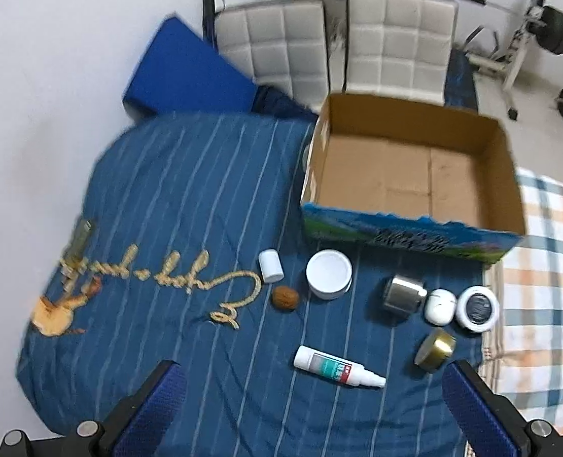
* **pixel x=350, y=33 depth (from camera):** 94.9 centimeters
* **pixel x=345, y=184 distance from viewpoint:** 54.2 centimeters
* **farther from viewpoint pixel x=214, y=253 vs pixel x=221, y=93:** pixel x=221, y=93
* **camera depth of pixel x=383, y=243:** 46.1 centimeters
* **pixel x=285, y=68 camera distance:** 99.3 centimeters
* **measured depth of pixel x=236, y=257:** 51.0 centimeters
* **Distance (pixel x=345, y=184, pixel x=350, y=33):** 76.4 centimeters
